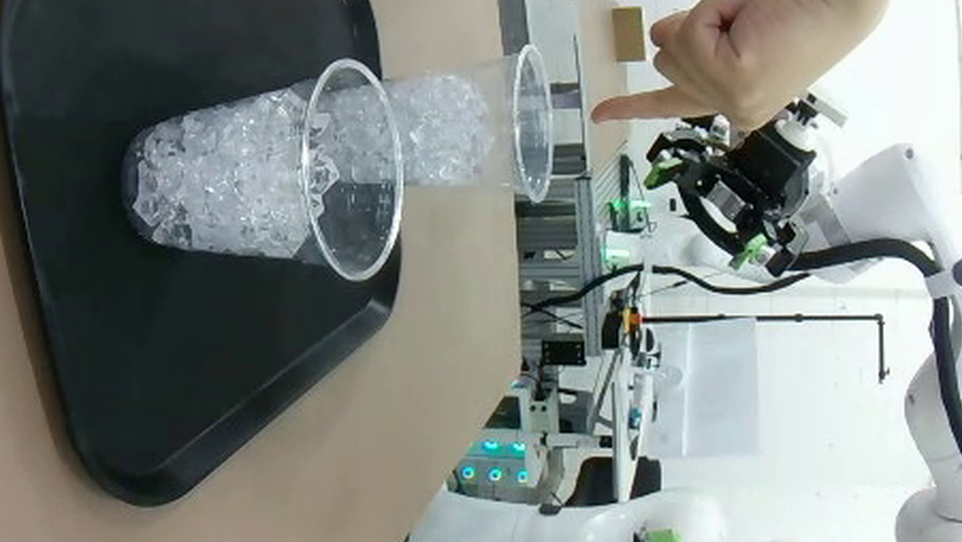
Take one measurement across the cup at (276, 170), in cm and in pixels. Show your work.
Physical size ≈ 12.8 cm
Edge pixels: (124, 170), (402, 170)
Size in the image = 402 − 124 = 278 px
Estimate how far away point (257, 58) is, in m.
0.43
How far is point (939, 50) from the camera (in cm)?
310.6
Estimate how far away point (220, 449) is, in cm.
39.2
